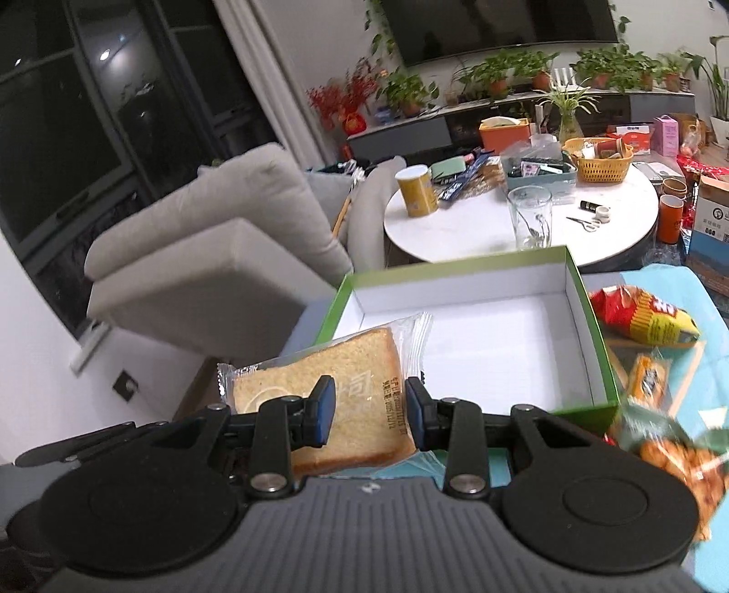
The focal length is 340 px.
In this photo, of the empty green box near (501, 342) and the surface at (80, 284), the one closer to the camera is the empty green box near (501, 342).
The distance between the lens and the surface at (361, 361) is 15.2 centimeters.
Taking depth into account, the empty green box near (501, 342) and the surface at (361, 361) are 24.5 centimeters apart.
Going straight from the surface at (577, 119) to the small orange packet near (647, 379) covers 226.1 centimeters.
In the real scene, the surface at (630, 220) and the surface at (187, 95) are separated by 196.0 centimeters, point to point.
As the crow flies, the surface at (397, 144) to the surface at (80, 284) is 197.0 centimeters.
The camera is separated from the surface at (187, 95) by 136.4 centimeters.
